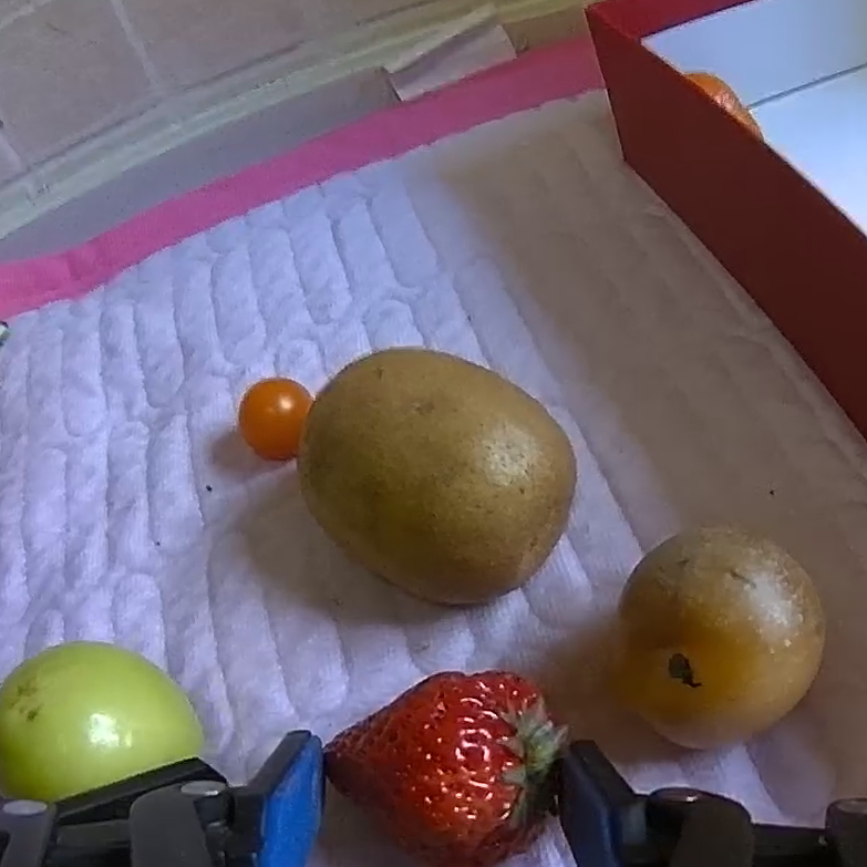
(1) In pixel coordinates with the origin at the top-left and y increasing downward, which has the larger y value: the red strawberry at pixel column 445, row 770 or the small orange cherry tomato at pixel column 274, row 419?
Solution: The red strawberry
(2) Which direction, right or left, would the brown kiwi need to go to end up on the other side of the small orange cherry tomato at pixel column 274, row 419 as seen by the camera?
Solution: Left
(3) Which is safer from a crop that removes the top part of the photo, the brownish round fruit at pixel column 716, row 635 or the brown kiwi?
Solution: The brownish round fruit
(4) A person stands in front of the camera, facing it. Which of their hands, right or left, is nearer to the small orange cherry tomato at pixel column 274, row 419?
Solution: Right
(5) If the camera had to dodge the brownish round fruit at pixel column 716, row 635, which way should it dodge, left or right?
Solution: Left
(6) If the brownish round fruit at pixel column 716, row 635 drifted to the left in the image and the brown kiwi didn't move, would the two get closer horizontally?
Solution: Yes
